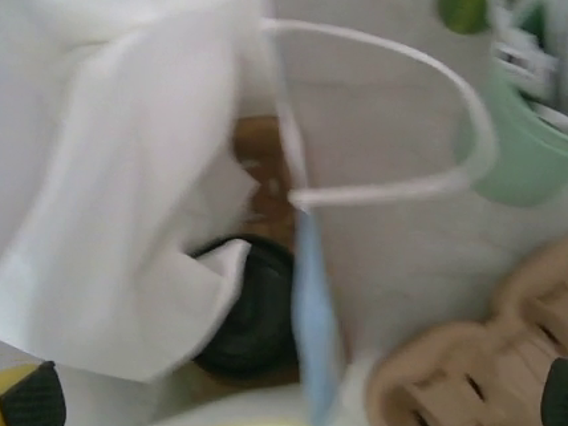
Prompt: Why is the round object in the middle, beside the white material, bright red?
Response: It's black, not red.

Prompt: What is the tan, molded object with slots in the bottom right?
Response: It looks like a molded cardboard drink carrier.

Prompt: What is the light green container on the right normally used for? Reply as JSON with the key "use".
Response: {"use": "holding small items"}

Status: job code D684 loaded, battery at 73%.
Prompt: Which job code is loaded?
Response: The loaded job code is D684.

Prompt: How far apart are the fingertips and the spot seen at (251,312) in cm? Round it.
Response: 22 cm

